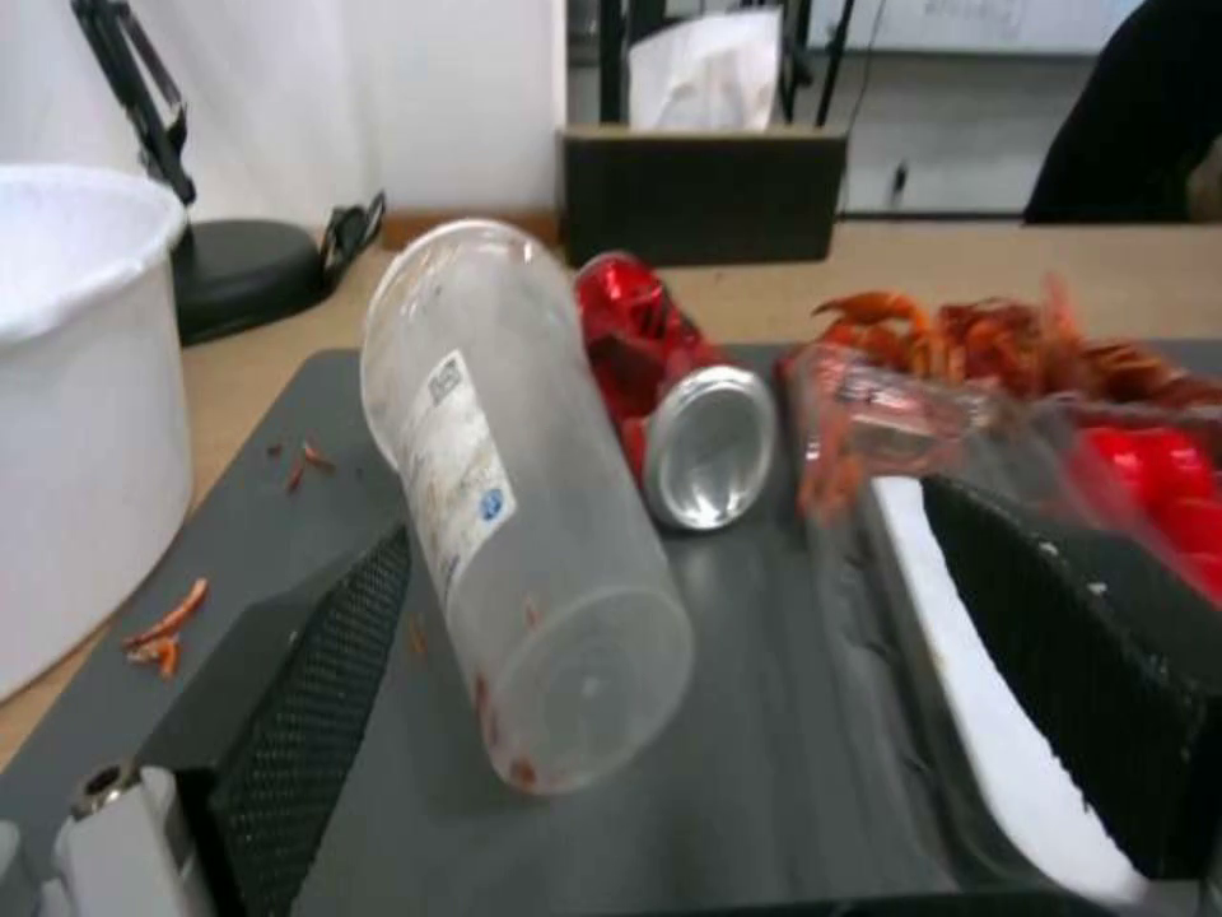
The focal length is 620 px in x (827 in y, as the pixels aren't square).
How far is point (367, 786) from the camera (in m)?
0.17
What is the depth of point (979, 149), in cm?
260.7
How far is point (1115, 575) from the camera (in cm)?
8.2
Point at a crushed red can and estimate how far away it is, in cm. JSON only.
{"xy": [694, 415], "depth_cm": 23.1}
